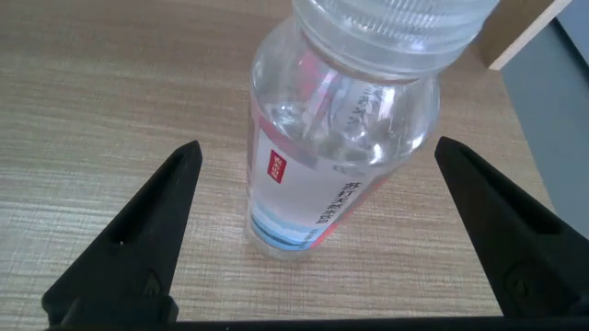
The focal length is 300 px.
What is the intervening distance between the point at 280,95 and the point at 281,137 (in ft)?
0.036

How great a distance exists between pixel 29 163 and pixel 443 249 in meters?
0.318

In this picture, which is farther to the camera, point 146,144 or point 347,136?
point 146,144

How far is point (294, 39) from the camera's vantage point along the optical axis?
71 millimetres

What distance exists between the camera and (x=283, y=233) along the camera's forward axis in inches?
5.42

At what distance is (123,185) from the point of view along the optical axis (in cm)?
21.7

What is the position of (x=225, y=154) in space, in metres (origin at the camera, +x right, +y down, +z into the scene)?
(-0.053, -0.007, 0.243)

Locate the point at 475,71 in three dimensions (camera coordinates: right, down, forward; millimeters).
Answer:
(213, -107, 344)

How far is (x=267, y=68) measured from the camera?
0.256 ft

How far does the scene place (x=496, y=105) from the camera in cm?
32.5

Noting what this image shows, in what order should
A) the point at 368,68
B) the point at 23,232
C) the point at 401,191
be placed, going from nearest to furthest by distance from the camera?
1. the point at 368,68
2. the point at 23,232
3. the point at 401,191

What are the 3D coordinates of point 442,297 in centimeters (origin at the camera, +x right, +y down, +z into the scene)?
(11.3, 10.1, 22.3)

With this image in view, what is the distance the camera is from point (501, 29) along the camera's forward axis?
0.332m

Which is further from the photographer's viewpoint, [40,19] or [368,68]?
[40,19]

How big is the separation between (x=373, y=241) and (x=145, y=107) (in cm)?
21.5

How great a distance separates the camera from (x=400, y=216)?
24.6 cm

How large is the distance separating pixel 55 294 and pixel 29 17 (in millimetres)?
318

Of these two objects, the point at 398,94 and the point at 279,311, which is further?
the point at 279,311

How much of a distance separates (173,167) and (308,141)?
5.0 centimetres

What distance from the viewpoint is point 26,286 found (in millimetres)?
179

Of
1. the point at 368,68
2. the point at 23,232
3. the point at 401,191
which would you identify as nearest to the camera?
the point at 368,68

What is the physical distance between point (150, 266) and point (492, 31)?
42.0cm

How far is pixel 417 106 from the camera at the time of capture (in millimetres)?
74
